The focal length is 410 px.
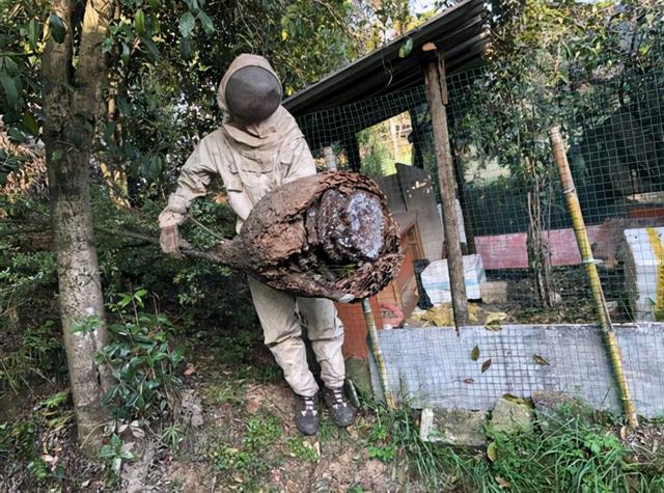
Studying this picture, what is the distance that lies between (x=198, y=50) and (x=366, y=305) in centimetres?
239

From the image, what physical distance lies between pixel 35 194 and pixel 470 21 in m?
4.14

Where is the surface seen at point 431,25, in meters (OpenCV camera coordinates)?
(0.55, -1.22, 2.29)

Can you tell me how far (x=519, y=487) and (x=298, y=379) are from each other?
1.36m

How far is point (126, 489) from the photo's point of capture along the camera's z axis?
2.24m

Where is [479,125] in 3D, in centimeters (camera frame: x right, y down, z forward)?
(142, -116, 397)

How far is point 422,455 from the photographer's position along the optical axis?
2.52 metres

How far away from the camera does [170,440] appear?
2455 millimetres

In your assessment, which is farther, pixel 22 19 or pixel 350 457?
pixel 350 457

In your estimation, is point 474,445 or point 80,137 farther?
point 474,445

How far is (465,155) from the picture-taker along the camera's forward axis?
4391mm

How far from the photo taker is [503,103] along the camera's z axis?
375cm

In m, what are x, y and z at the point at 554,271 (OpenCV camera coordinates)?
(2.08, 0.23, 3.87)

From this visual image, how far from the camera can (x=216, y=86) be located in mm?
3504

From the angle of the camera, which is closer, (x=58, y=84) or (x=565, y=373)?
(x=58, y=84)

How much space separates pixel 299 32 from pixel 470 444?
279 cm

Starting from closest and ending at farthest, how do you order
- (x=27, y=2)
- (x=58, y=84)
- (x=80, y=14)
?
1. (x=27, y=2)
2. (x=58, y=84)
3. (x=80, y=14)

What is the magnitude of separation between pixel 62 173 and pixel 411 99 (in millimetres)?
2456

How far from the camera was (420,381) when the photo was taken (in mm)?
2816

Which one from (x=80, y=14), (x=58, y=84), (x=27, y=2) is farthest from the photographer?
(x=80, y=14)

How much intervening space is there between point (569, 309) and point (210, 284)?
10.1ft

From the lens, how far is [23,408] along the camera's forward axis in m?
2.53

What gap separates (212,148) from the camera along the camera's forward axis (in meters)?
2.36
